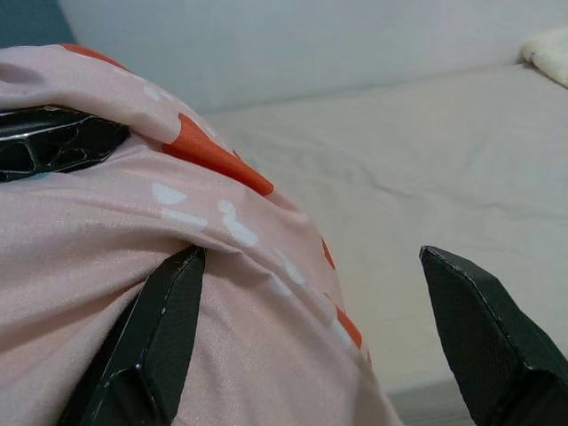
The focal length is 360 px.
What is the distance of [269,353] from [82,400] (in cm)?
6.0

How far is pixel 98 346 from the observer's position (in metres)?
0.07

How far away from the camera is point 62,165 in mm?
111

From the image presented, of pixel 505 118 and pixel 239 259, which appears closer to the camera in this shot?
pixel 239 259

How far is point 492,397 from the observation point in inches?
2.93

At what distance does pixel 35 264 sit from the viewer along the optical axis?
80 millimetres

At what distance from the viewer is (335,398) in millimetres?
112

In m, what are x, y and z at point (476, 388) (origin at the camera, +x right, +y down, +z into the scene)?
(0.043, 0.041, 0.081)

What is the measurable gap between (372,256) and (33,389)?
55.0cm

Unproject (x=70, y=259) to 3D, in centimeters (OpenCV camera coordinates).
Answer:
(-5.1, 1.2, 8.5)

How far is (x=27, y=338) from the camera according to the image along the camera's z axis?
0.245ft

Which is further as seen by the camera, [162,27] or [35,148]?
[162,27]

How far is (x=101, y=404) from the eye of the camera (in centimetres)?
6.3

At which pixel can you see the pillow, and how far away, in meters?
(133,222), 0.095 meters

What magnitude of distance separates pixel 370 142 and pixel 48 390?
852 mm

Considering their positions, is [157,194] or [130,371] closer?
[130,371]

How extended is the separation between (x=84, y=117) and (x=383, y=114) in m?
0.92

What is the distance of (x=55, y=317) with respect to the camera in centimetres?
7.8
